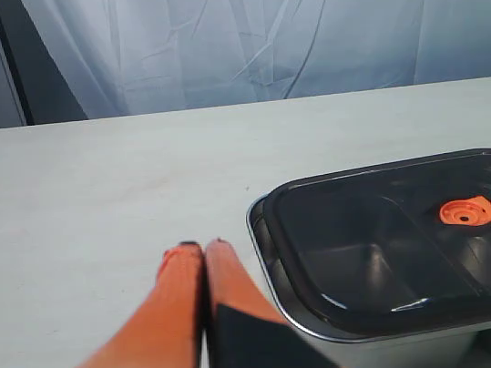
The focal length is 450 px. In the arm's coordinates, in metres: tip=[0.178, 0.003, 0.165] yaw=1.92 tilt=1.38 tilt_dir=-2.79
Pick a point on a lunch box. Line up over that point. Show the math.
Lunch box: at (363, 332)
Going straight down, the gripper lands: below the picture
Error right in the picture ≈ 0.083 m
Error up in the picture ≈ 0.072 m
Picture right, in the arm's axes = (cos(yaw), sin(yaw)) = (cos(1.92), sin(1.92)) = (-0.342, 0.940)
Picture up, in the arm's axes = (-sin(yaw), cos(yaw)) = (-0.940, -0.342)
Move = error right · picture right + error up · picture up = 0.083 · (-0.342, 0.940) + 0.072 · (-0.940, -0.342) = (-0.096, 0.053) m
Target = tip + move = (0.178, 0.003) + (-0.096, 0.053) = (0.082, 0.056) m
Length of the move = √((-0.096)² + 0.053²) = 0.110 m
Already lined up (within 0.02 m)? 0.110 ≥ 0.02, so no
